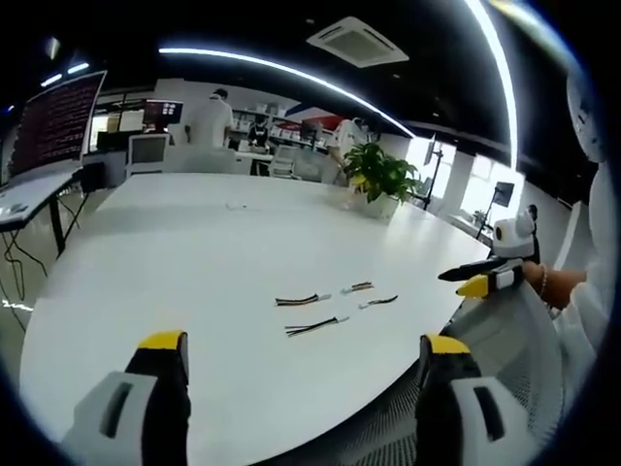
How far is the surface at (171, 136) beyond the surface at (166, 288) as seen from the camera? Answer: around 145.5 cm
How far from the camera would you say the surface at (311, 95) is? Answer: around 437.0 cm
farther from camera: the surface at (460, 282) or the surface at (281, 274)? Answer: the surface at (460, 282)
